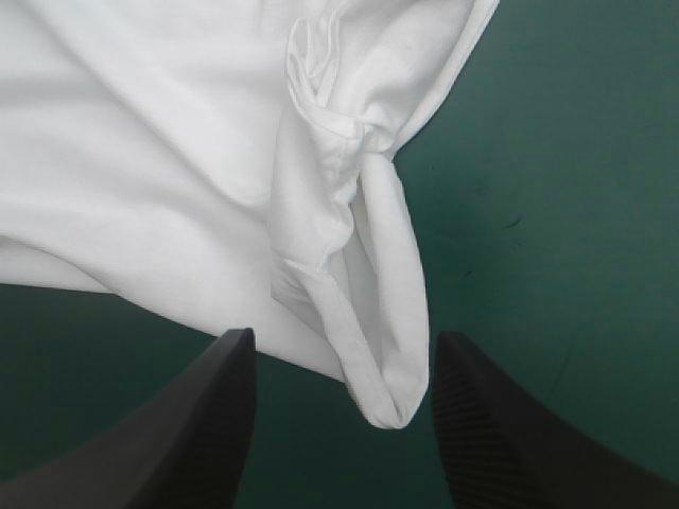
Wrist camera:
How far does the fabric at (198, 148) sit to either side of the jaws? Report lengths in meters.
Best guess: 0.072 meters left.
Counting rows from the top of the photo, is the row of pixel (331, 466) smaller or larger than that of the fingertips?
The row number is larger for pixel (331, 466).
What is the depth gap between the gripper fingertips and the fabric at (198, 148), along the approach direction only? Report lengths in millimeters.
157 millimeters from the fingertips.
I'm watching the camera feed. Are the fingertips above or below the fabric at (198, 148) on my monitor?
The fingertips appear below the fabric at (198, 148) in the photo.
